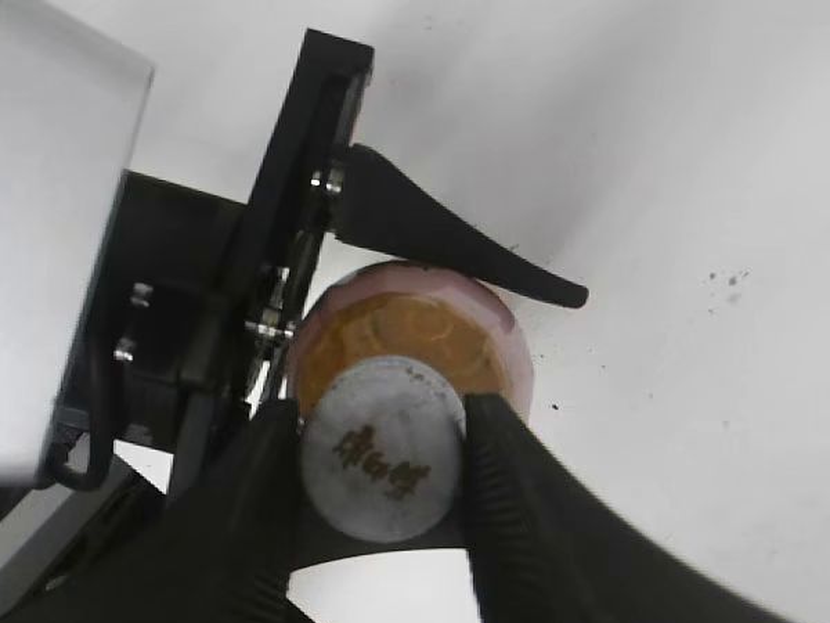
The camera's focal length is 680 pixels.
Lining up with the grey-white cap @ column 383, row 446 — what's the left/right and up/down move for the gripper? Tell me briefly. Adjust 0.0 cm to the left and 0.7 cm up.
